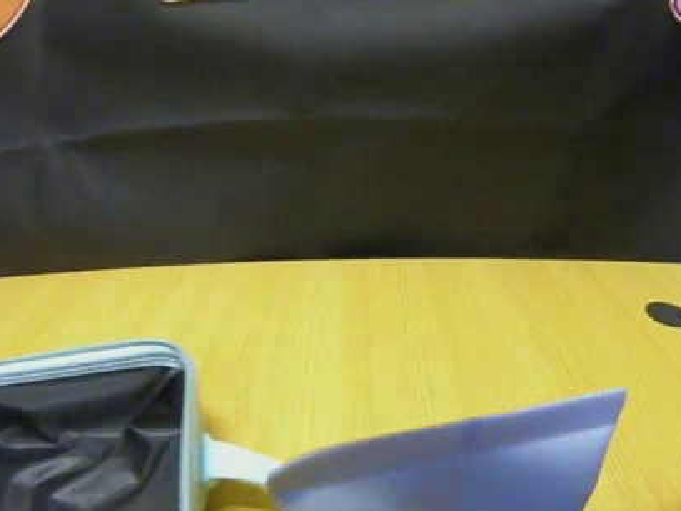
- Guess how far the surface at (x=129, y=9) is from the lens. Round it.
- Approximately 49 centimetres.
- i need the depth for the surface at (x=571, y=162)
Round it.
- Approximately 56 centimetres.
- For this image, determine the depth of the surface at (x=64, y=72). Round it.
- Approximately 52 centimetres.
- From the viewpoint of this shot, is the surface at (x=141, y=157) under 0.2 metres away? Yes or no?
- No.
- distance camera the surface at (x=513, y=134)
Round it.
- Approximately 55 centimetres.
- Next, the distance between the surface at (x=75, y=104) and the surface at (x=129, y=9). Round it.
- Approximately 13 centimetres.
